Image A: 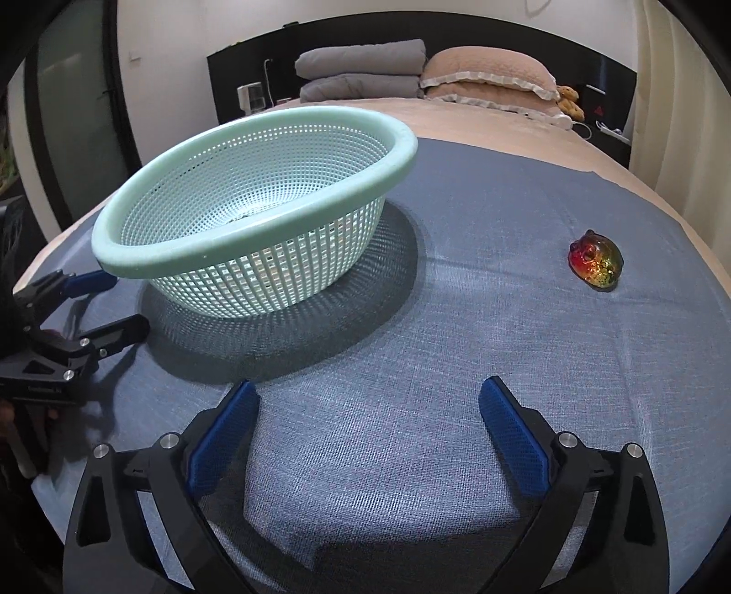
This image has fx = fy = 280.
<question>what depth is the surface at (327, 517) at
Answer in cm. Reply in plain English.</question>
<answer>The camera is 7.9 cm from the surface at (327, 517).</answer>
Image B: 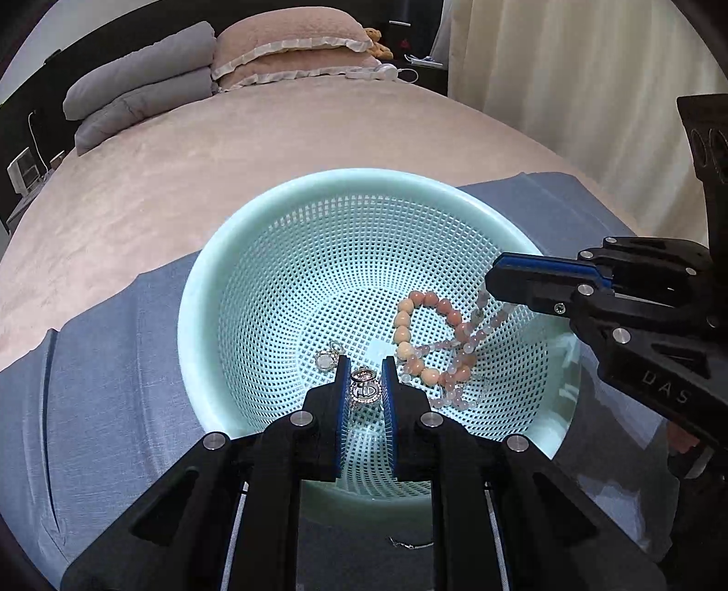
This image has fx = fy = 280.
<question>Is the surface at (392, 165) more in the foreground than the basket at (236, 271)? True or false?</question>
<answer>false</answer>
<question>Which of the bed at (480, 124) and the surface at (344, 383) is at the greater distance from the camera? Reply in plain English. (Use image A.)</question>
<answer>The farther one is the bed at (480, 124).</answer>
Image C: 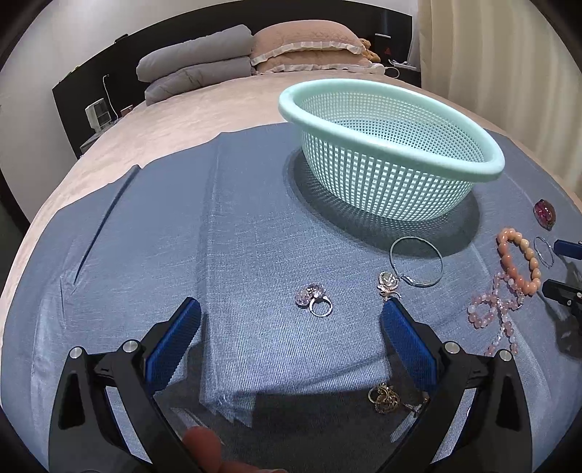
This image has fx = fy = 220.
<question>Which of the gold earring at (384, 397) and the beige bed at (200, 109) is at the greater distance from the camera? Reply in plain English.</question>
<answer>The beige bed.</answer>
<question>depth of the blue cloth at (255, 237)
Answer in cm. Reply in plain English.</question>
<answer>I'd estimate 16.6 cm.</answer>
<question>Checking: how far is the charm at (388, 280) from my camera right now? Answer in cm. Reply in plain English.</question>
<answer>Maybe 13.5 cm.</answer>
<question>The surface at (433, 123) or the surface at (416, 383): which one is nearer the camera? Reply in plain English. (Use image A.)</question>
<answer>The surface at (416, 383) is the nearer one.</answer>
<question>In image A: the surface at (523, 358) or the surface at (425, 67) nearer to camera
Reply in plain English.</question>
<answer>The surface at (523, 358) sits closer.</answer>
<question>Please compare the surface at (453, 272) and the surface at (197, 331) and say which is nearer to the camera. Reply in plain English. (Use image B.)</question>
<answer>The surface at (197, 331), it seems.</answer>
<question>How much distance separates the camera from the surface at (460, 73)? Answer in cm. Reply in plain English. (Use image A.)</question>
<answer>About 89.5 cm.</answer>
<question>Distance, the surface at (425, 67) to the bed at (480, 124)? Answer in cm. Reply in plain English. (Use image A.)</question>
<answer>Somewhere around 79.2 cm.</answer>
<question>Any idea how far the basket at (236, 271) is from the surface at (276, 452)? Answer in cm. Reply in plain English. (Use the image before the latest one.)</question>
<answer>I get 10.8 cm.</answer>
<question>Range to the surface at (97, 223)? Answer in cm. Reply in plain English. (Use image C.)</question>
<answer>20.0 cm or so.</answer>
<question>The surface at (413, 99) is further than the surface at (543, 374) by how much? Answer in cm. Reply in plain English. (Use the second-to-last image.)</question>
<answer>Around 52.0 cm deeper.</answer>
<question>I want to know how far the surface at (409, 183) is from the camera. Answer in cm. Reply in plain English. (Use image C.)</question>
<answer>The camera is 12.2 cm from the surface at (409, 183).</answer>
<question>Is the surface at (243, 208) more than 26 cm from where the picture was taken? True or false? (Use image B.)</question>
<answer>false</answer>
